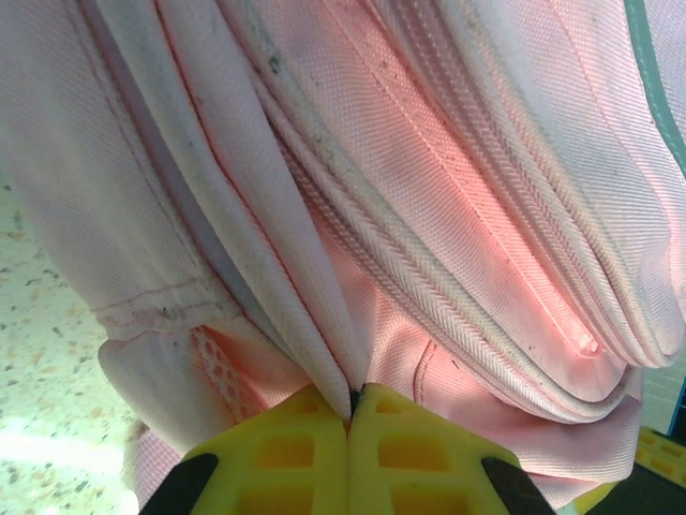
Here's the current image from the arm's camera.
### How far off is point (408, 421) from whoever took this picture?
Roughly 73 mm.

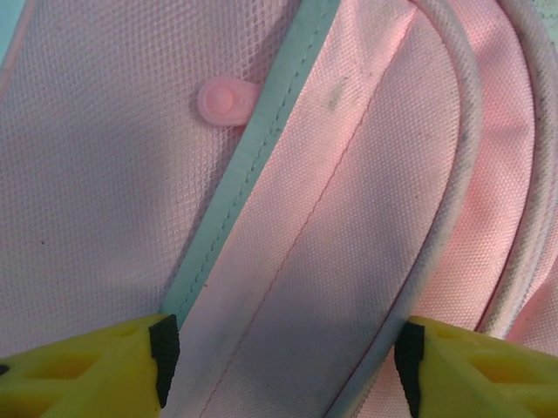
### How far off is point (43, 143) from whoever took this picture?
Roughly 95 mm.

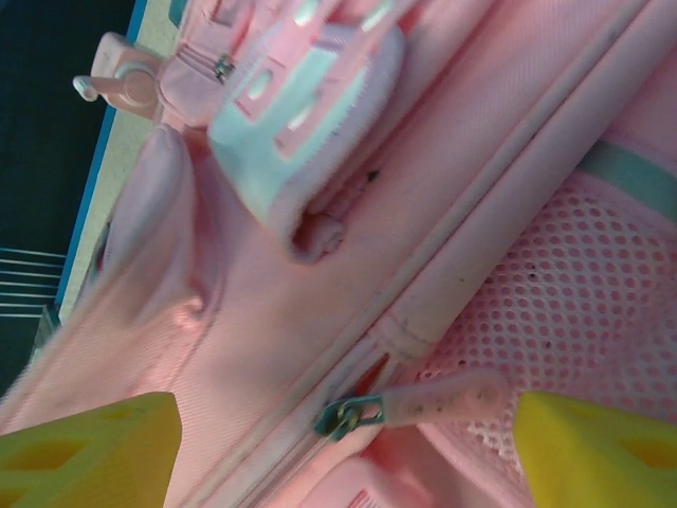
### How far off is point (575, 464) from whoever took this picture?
Roughly 70 mm.

